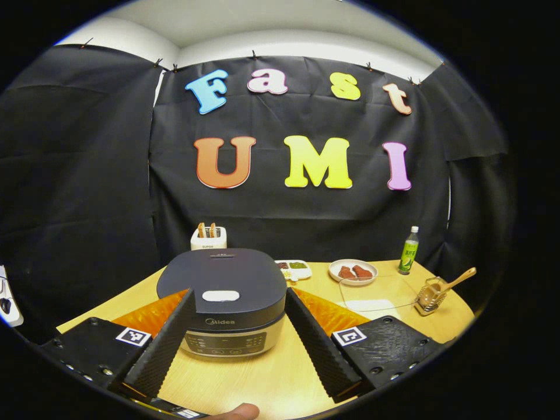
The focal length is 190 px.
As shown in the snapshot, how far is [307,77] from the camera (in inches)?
32.08

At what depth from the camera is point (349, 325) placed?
3.36 inches

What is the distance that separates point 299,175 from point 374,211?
1.421ft

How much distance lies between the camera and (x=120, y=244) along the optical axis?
637mm

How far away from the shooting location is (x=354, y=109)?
2.740 feet

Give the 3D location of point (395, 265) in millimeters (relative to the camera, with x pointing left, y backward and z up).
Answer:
(-529, -676, -268)

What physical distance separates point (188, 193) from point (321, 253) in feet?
2.430

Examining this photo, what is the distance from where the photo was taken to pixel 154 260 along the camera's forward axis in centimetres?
82.5

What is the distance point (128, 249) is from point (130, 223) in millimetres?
156

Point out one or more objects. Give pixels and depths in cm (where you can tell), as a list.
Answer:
- toaster (208, 237)
- rice cooker (222, 290): 22.4 cm
- small divided dish (294, 267): 69.9 cm
- wooden spoon (455, 280)
- wooden table (259, 379)
- green bottle (406, 251)

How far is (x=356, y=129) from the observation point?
84.9 centimetres

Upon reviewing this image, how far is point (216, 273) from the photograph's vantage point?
0.274 metres

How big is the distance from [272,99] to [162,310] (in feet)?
3.428

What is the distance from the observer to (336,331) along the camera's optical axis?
0.081m

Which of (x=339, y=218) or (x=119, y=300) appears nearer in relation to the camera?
(x=119, y=300)

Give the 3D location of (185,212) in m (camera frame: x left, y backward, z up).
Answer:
(0.463, -0.830, -0.010)

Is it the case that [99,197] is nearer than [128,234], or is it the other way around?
[99,197]

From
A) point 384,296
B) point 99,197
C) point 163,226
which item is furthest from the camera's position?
point 163,226
